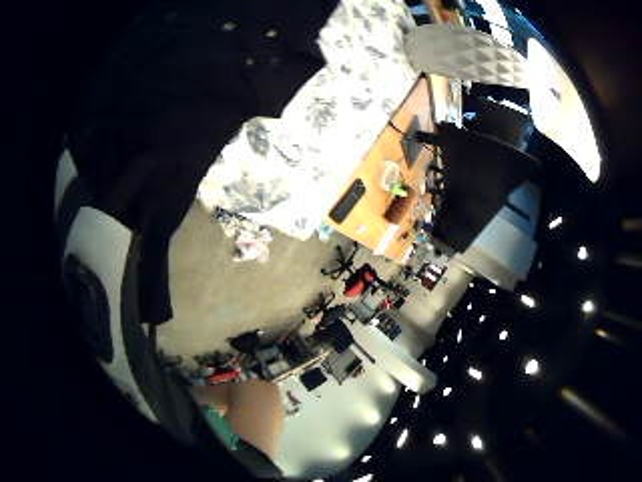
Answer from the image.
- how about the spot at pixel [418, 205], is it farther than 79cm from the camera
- yes
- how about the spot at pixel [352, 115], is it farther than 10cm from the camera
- yes
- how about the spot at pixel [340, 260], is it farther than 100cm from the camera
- yes
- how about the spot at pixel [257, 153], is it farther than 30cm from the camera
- no
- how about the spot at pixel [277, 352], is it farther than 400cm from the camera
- no
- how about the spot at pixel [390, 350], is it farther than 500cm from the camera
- no
